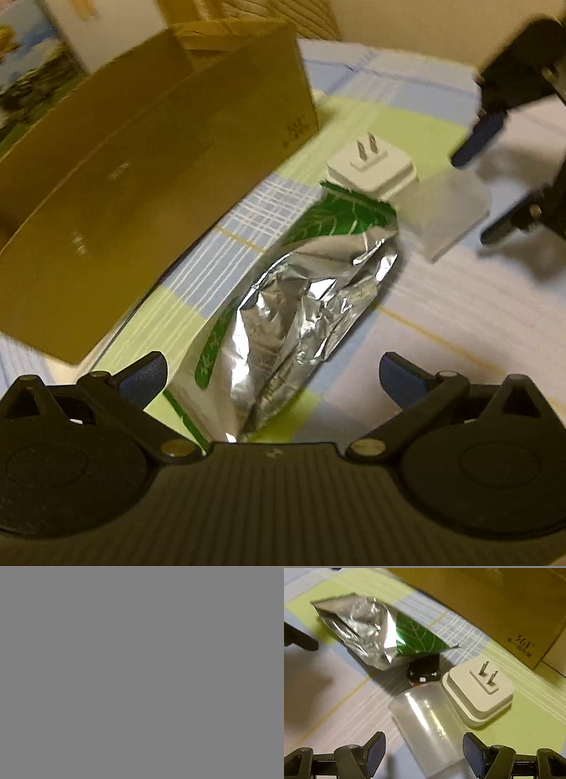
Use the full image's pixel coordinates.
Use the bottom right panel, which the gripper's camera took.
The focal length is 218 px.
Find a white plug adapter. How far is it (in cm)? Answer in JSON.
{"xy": [478, 695], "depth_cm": 19.7}
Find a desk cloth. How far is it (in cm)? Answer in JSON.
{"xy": [555, 716], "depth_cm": 22.4}
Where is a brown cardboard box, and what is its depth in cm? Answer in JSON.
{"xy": [482, 581], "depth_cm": 22.8}
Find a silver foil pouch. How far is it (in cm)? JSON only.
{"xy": [367, 630], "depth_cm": 22.0}
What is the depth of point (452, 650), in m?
0.262
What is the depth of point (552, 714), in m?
0.226
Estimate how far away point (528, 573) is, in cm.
17.8
